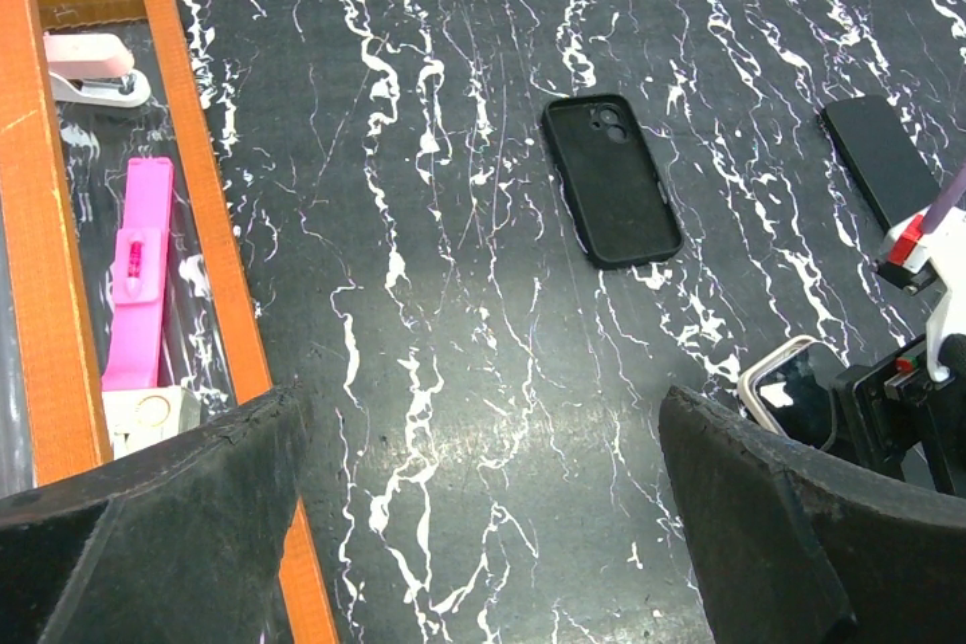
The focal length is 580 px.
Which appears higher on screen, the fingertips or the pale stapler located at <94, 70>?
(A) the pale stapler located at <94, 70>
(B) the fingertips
A
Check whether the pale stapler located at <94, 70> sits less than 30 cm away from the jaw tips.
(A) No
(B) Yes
A
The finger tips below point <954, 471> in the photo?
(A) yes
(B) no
B
